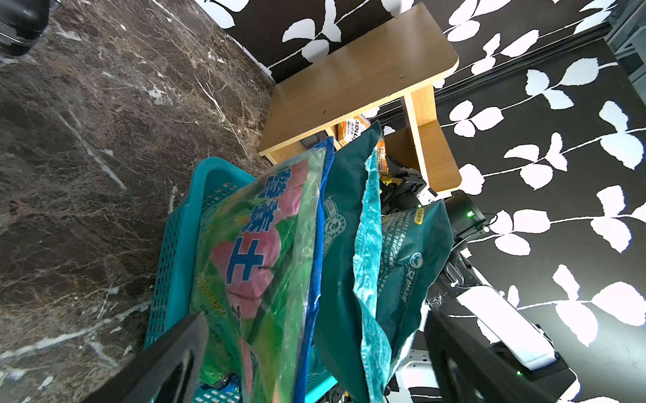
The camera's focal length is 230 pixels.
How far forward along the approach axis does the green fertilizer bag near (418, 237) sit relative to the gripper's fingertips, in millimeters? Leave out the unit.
94
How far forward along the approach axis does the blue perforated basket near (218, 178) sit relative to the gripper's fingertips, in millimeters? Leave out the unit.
167
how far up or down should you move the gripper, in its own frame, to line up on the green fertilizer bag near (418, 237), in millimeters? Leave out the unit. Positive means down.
28
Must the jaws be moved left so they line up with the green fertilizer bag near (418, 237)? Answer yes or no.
no
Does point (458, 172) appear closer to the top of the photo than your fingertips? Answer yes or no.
yes
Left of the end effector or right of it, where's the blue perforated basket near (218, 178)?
left
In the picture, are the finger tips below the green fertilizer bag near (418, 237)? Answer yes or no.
yes
